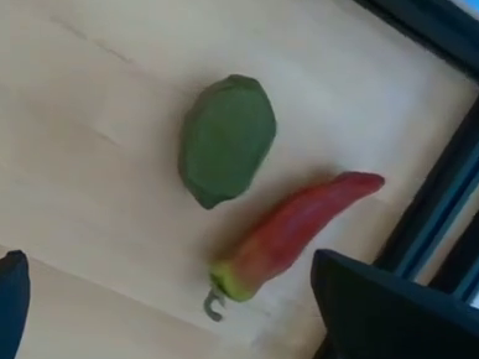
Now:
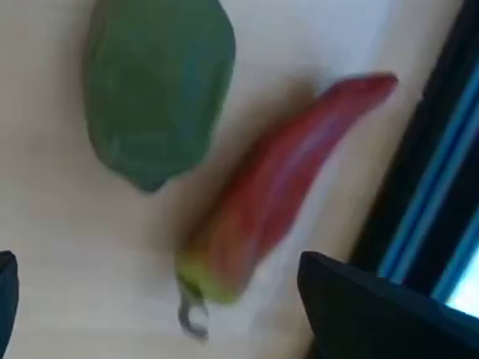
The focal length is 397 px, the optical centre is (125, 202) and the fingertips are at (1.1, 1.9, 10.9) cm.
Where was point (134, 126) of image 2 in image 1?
[207, 163]
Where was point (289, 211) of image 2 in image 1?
[297, 247]
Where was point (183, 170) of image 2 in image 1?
[231, 198]
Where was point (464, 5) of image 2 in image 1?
[445, 147]
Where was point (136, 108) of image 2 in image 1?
[212, 152]
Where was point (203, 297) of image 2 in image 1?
[224, 291]
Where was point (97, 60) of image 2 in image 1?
[196, 121]
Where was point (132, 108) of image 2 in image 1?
[209, 152]
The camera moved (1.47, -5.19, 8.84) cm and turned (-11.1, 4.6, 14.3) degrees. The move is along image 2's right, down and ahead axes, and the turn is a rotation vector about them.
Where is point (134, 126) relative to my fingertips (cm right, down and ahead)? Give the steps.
Same point in image 1: (207, 163)
Lens distortion: small
With the camera's turn undone = (207, 163) rotated by (11.1, -4.6, -14.3) degrees = (155, 69)
Disparity in y = 69 - 126 = -57 px
Pixels from centre = 69 - 202 = -133 px
Depth = (focal length * move down - pixels from centre * move ahead) / disparity = (397 * (-5.19) - (-133) * 8.84) / (-57) = (-2060.43 - (-1175.72)) / (-57) = -884.71 / (-57) = 15.5 cm
Right of the camera = (x - centre x) * depth / focal length = (134 - 125) * 15.5 / 397 = 0.4 cm
Down from the camera = (y - centre y) * depth / focal length = (126 - 202) * 15.5 / 397 = -3.0 cm
Offset = (right, down, depth) - fingertips = (0.4, -3.0, 15.5) - (1.1, 1.9, 10.9) = (-0.7, -4.9, 4.6) cm
Would the fingertips close on that exact spot? no
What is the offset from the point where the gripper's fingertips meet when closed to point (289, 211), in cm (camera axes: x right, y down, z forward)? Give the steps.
Same point in image 1: (297, 247)
Lens distortion: small
With the camera's turn undone = (297, 247) rotated by (11.1, -4.6, -14.3) degrees = (258, 131)
Disparity in y = 131 - 211 = -80 px
Pixels from centre = 131 - 202 = -71 px
Depth = (focal length * move down - pixels from centre * move ahead) / disparity = (397 * (-5.19) - (-71) * 8.84) / (-80) = (-2060.43 - (-627.64)) / (-80) = -1432.79 / (-80) = 17.9 cm
Right of the camera = (x - centre x) * depth / focal length = (289 - 125) * 17.9 / 397 = 7.4 cm
Down from the camera = (y - centre y) * depth / focal length = (211 - 202) * 17.9 / 397 = 0.4 cm
Offset = (right, down, depth) - fingertips = (7.4, 0.4, 17.9) - (1.1, 1.9, 10.9) = (6.3, -1.5, 7.0) cm
Would the fingertips close on that exact spot? no
